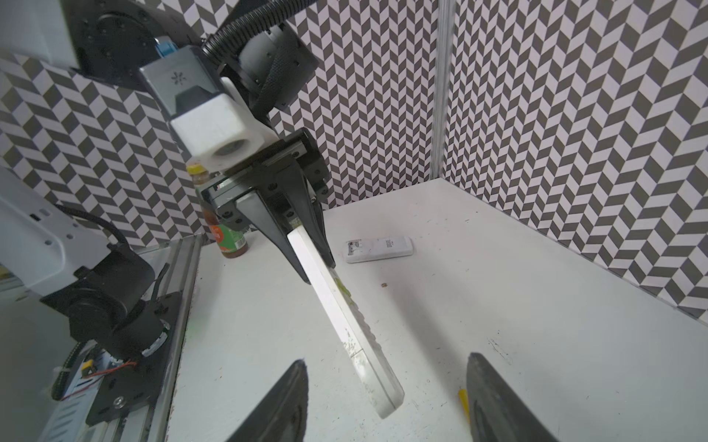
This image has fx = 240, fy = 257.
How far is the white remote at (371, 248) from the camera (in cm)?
51.9
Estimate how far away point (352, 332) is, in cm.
14.9
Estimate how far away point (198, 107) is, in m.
0.107
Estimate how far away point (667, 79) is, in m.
0.347
